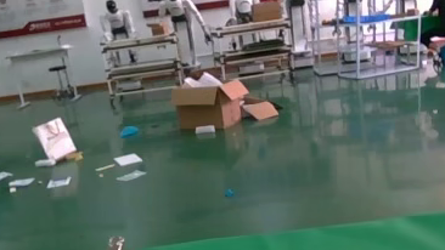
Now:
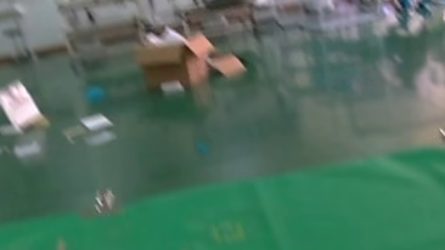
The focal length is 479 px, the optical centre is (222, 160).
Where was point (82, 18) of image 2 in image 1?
[124, 59]
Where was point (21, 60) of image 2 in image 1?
[63, 95]
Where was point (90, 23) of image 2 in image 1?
[131, 63]
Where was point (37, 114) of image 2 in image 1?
[72, 149]
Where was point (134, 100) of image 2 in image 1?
[167, 140]
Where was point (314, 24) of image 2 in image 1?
[351, 74]
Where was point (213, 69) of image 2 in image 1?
[246, 114]
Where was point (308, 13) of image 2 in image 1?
[345, 63]
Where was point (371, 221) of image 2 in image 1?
out of view
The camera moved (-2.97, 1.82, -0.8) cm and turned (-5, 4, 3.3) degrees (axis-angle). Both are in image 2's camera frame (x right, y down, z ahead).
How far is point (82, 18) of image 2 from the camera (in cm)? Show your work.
In image 1: (124, 59)
Lens distortion: small
With the camera's turn undone = (124, 59) rotated by (5, -4, -3.3) degrees = (79, 19)
Disparity in x = 79 − 82 = -3 px, too small to triangulate
Depth ≈ 623.8 cm
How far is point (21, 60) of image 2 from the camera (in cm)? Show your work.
In image 1: (63, 95)
Lens distortion: small
With the camera's turn undone = (63, 95) rotated by (5, -4, -3.3) degrees = (17, 60)
Disparity in x = 17 − 21 = -4 px, too small to triangulate
Depth ≈ 623.3 cm
